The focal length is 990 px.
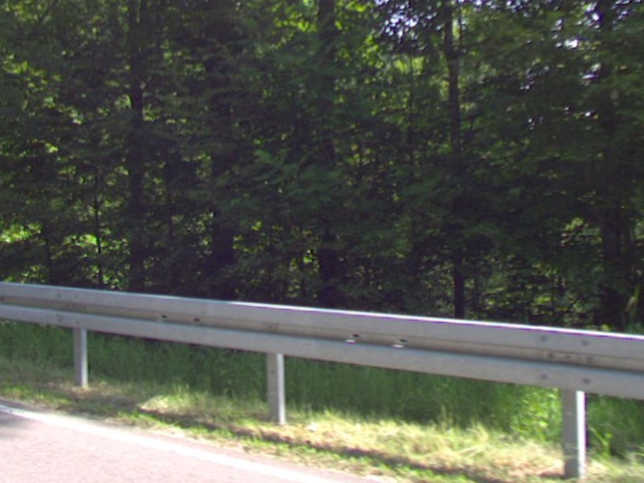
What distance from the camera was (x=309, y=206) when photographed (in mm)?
10397

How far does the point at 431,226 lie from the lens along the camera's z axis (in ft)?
31.8

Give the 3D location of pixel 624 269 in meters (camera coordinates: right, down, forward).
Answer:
(2.75, 0.23, 9.71)

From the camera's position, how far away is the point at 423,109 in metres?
11.0

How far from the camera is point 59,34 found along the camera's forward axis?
15159mm

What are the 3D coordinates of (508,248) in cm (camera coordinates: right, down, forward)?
(192, 6, 1089)

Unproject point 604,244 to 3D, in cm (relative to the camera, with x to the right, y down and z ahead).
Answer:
(279, 1, 1054)

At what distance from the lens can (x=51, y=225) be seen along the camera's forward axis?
46.4 feet

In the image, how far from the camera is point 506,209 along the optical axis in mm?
10715

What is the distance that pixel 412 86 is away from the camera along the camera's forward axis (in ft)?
37.8

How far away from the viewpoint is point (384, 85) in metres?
10.2

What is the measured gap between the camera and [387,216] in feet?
34.1
